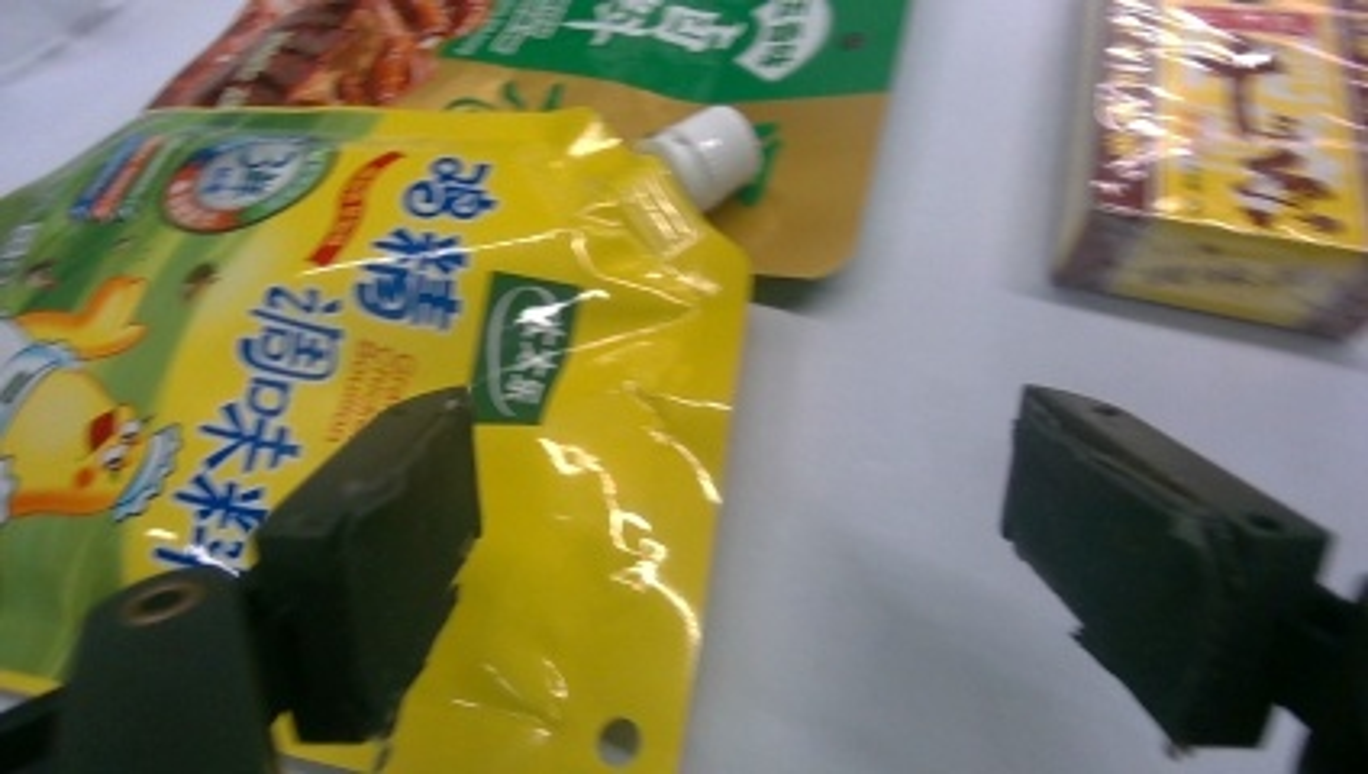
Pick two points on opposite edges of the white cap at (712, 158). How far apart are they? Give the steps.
Actual size ≈ 1.9 cm
Edge pixels: (684, 121), (735, 188)
Apparent size = sqrt((735 - 684)^2 + (188 - 121)^2) = 84 px
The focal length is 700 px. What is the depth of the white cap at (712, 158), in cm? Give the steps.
Depth = focal length * actual size / apparent size = 700 * 1.9 / 84 = 15.8 cm
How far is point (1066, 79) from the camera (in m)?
0.194
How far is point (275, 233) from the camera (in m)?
0.153
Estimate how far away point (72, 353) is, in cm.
14.5
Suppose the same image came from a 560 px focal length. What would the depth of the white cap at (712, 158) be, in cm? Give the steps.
Depth = focal length * actual size / apparent size = 560 * 1.9 / 84 = 12.7 cm
